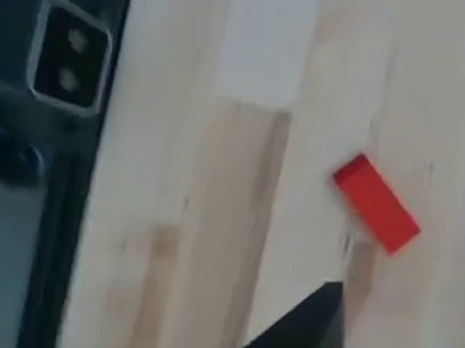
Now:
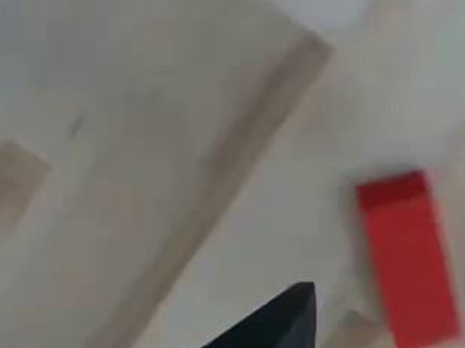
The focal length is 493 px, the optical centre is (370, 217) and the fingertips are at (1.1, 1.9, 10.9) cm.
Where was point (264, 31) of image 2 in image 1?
[256, 119]
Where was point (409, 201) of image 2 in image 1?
[361, 169]
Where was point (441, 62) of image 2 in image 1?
[349, 96]
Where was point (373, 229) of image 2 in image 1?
[349, 192]
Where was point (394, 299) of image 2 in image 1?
[375, 225]
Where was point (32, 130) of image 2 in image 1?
[166, 212]
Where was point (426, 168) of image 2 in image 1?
[364, 151]
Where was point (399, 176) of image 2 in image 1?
[352, 160]
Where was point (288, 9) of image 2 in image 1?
[261, 103]
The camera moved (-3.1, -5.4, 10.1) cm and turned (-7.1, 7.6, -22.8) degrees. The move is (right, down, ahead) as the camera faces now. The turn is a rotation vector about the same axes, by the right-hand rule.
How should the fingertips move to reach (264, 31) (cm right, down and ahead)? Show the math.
Same point in image 1: (256, 119)
Lens distortion: small
Corrected for the turn = (256, 119) rotated by (7.1, -7.6, 22.8) degrees = (244, -3)
Shift in y = -3 − 31 = -34 px
Pixels from centre = -3 − 217 = -220 px
Depth = (focal length × move down − pixels from centre × move ahead) / shift = (493 × (-5.4) − (-220) × 10.1) / (-34) = (-2662.2 − (-2222)) / (-34) = -440.2 / (-34) = 12.9 cm
Right of the camera = (x − centre x) × depth / focal length = (264 − 370) × 12.9 / 493 = -2.8 cm
Down from the camera = (y − centre y) × depth / focal length = (31 − 217) × 12.9 / 493 = -4.9 cm
From the fingertips = (right, down, depth) − fingertips = (-2.8, -4.9, 12.9) − (1.1, 1.9, 10.9) = (-3.9, -6.8, 2.0) cm
Is that point where the fingertips would close? no
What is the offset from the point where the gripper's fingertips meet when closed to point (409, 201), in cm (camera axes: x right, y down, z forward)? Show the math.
Same point in image 1: (361, 169)
Lens distortion: small
Corrected for the turn = (361, 169) rotated by (7.1, -7.6, 22.8) degrees = (328, 94)
Shift in y = 94 − 201 = -107 px
Pixels from centre = 94 − 217 = -123 px
Depth = (focal length × move down − pixels from centre × move ahead) / shift = (493 × (-5.4) − (-123) × 10.1) / (-107) = (-2662.2 − (-1242.3)) / (-107) = -1419.9 / (-107) = 13.3 cm
Right of the camera = (x − centre x) × depth / focal length = (409 − 370) × 13.3 / 493 = 1.1 cm
Down from the camera = (y − centre y) × depth / focal length = (201 − 217) × 13.3 / 493 = -0.4 cm
From the fingertips = (right, down, depth) − fingertips = (1.1, -0.4, 13.3) − (1.1, 1.9, 10.9) = (0.0, -2.3, 2.4) cm
Is that point where the fingertips would close? no
